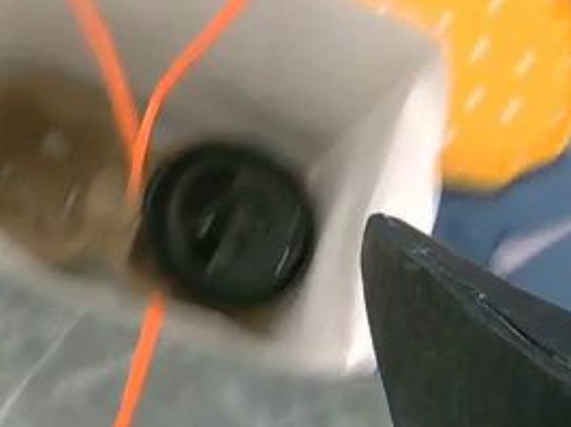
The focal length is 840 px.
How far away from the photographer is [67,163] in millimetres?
525

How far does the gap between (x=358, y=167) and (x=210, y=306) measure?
0.11 meters

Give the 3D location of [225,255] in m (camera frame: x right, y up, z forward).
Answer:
(-0.030, -0.020, 0.414)

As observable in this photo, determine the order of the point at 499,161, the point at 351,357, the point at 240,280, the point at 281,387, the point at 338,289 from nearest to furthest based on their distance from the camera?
1. the point at 351,357
2. the point at 338,289
3. the point at 240,280
4. the point at 281,387
5. the point at 499,161

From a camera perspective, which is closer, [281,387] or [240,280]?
[240,280]

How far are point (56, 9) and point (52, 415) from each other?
0.25 meters

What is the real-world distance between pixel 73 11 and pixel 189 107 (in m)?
0.11

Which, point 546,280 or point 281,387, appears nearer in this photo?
point 281,387

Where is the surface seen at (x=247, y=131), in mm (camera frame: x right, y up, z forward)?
(-22, 46, 471)

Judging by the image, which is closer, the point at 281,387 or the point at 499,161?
the point at 281,387

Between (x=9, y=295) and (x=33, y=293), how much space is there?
1.5 centimetres

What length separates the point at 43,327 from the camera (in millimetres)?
512

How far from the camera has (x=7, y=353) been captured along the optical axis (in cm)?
50.6

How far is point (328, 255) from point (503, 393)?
0.29 meters

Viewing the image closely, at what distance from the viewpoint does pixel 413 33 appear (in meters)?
0.30

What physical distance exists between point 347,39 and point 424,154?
0.182ft

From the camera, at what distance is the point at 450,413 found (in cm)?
11.4

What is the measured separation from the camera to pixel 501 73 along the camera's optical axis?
590 mm

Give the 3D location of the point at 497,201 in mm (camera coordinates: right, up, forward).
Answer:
(137, 9, 582)

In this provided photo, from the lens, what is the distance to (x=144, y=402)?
20.41 inches

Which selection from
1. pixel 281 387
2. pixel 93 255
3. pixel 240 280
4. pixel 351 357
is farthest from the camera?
pixel 281 387

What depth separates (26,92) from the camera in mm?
492

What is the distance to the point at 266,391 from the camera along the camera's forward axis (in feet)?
1.76
